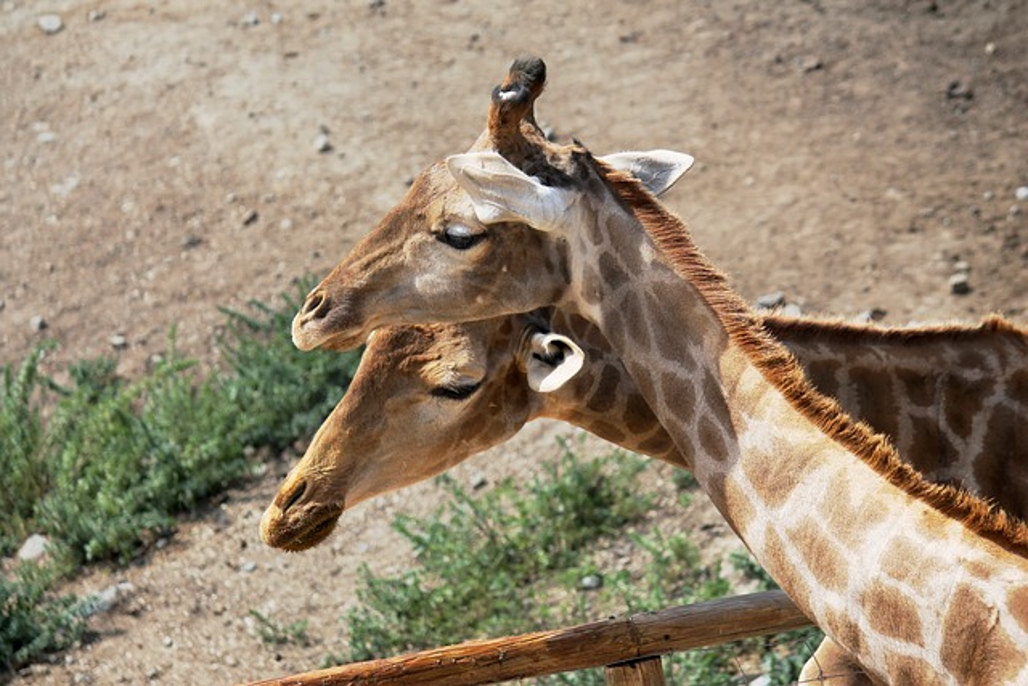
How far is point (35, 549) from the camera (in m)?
16.156
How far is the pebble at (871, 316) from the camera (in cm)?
1596.5
